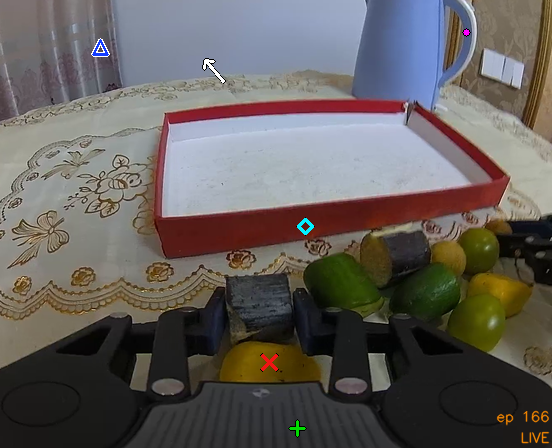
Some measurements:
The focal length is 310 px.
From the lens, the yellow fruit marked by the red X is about 123 mm away.
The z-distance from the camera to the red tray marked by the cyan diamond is 204 mm.
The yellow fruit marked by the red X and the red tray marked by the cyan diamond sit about 101 mm from each other.
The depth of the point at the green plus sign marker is 50 mm.
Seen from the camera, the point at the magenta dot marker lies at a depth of 363 mm.
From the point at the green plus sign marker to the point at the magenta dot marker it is 557 mm.
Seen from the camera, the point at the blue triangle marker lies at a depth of 979 mm.
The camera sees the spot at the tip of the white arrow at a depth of 1044 mm.
